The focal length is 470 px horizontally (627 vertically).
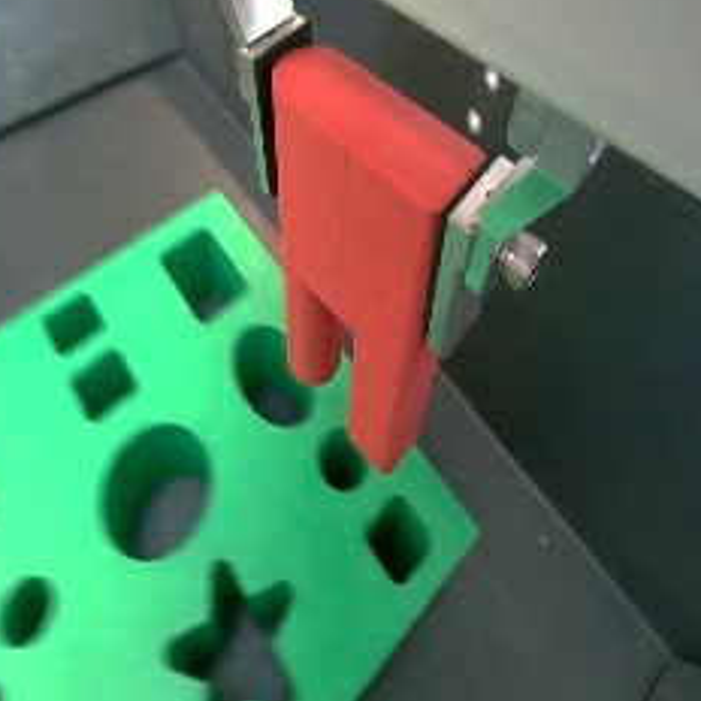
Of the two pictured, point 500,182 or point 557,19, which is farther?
point 500,182

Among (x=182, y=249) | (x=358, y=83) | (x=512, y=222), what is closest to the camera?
(x=512, y=222)

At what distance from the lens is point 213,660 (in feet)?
0.777

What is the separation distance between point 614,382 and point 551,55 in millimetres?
211

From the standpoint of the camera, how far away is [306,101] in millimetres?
124

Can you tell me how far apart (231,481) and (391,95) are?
0.525ft

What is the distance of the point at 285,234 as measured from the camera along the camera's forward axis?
0.156m

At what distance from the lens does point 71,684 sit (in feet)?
0.613

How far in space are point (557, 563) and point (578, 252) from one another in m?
0.134

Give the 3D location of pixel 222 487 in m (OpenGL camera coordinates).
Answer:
(-0.062, -0.050, -0.227)

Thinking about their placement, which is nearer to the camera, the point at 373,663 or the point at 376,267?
the point at 376,267

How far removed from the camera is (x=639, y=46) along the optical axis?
0.207ft

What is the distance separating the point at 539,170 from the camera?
9.5 cm

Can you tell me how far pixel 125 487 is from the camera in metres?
0.245

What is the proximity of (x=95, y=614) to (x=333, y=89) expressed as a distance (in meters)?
0.188

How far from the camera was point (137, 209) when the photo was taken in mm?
370

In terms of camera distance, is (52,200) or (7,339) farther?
(52,200)

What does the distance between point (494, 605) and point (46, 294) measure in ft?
1.088

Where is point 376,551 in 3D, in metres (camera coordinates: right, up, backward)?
(0.014, -0.084, -0.265)

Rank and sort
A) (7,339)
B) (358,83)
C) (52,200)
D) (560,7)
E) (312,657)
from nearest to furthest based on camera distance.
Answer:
(560,7), (358,83), (312,657), (7,339), (52,200)

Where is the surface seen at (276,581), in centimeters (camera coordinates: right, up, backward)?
(-3.3, -7.8, -21.2)

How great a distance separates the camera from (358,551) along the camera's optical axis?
8.69 inches

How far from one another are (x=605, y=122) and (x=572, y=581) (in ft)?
0.831
